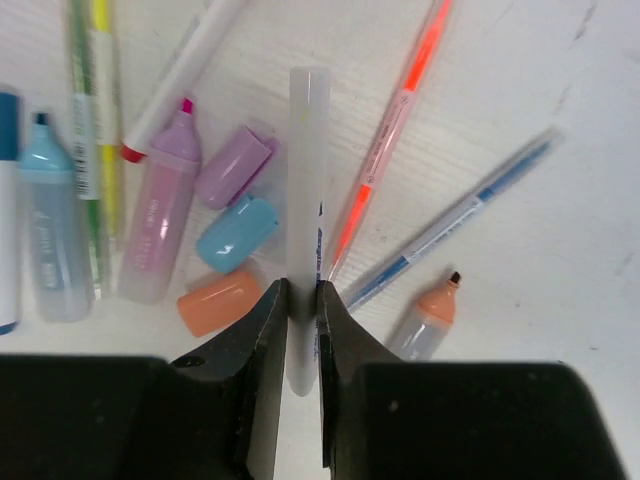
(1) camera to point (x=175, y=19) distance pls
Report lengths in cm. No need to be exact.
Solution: That's 17 centimetres.
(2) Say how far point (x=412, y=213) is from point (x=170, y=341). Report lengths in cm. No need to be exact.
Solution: Just about 15 centimetres.
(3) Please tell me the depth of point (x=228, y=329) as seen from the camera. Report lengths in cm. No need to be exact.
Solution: 10 centimetres, roughly.
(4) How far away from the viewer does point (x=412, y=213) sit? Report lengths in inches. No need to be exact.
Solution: Around 8 inches.
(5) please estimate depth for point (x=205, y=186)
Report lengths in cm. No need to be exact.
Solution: Somewhere near 18 centimetres.
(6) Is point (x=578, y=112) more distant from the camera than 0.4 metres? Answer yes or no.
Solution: No.
